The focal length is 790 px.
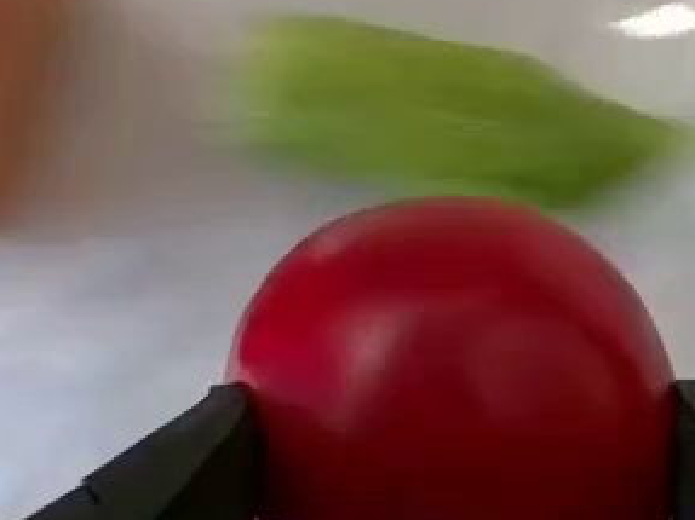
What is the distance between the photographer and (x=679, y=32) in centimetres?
23.2

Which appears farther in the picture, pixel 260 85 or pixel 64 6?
pixel 64 6

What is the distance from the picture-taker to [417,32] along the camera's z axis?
0.24 metres

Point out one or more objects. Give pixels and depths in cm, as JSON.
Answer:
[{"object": "tomato", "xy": [454, 429], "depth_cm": 9.0}]

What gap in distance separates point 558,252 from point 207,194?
17.2 centimetres

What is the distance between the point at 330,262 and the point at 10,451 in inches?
8.31

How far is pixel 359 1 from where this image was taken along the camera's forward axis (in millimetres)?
246

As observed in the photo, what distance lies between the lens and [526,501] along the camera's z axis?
3.51 inches

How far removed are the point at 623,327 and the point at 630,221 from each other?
15.1 centimetres

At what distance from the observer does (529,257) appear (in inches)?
3.87

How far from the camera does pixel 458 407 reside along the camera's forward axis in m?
0.09

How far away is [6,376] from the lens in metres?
0.27

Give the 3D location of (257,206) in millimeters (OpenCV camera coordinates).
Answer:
(-28, -17, 253)

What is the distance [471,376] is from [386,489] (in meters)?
0.02

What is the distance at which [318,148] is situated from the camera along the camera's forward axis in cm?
20.4

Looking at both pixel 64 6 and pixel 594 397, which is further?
pixel 64 6

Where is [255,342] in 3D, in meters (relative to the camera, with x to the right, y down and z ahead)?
(-0.012, 0.011, 0.103)

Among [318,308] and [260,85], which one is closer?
[318,308]
